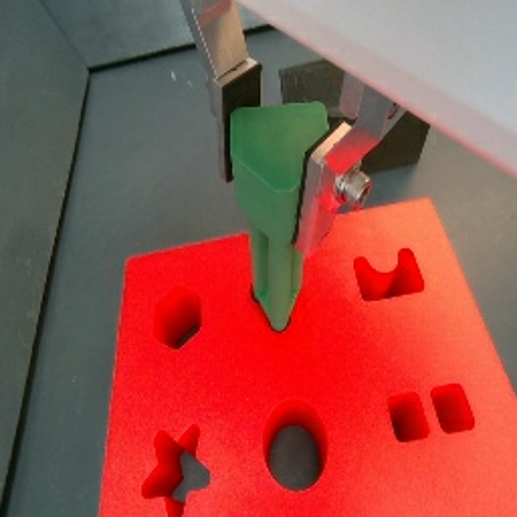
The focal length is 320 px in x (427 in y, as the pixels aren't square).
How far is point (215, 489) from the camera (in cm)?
16.5
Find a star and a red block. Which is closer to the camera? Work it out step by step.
Star: pixel (178, 469), depth ≈ 20.6 cm
Red block: pixel (374, 364), depth ≈ 18.4 cm
Compare the depths: 18.4 < 20.6
Answer: red block
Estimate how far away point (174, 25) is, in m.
0.428
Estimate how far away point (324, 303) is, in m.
0.204
